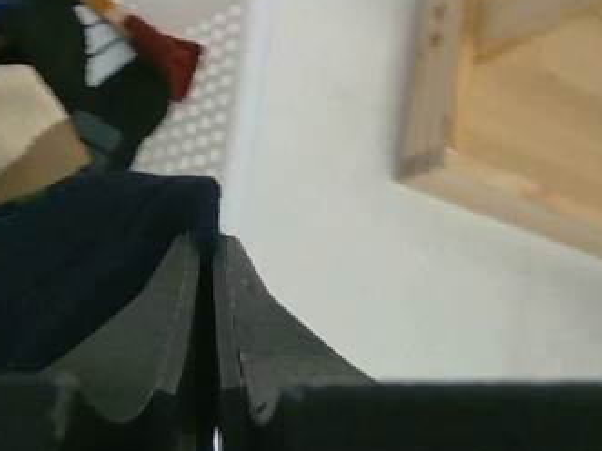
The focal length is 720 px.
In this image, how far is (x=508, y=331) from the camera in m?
0.56

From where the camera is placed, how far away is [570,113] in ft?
2.04

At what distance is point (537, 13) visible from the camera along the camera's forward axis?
1.536 ft

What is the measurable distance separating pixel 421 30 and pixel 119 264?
0.45m

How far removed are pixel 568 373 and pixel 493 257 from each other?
4.24 inches

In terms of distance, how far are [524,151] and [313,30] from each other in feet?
0.66

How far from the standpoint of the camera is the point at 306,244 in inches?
18.92

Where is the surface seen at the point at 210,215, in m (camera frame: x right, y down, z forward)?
(-0.019, -0.002, 0.144)

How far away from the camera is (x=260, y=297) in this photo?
0.11m

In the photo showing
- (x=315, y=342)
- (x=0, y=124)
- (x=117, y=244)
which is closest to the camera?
(x=315, y=342)

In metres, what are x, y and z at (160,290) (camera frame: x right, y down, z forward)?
(-0.021, 0.010, 0.108)

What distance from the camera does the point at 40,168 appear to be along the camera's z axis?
330 millimetres

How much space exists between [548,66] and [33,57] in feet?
1.48

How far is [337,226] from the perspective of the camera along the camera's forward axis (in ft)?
1.62

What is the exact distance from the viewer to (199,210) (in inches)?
5.73

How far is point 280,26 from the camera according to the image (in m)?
0.49

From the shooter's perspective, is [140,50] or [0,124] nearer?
[0,124]

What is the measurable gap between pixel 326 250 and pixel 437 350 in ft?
0.36

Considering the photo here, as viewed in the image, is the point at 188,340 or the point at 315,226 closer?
the point at 188,340

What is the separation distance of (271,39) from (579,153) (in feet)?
0.95

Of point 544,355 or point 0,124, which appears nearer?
point 0,124

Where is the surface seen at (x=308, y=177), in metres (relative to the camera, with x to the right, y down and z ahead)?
(0.004, -0.033, 0.489)

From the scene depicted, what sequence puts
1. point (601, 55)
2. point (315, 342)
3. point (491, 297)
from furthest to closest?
point (601, 55), point (491, 297), point (315, 342)
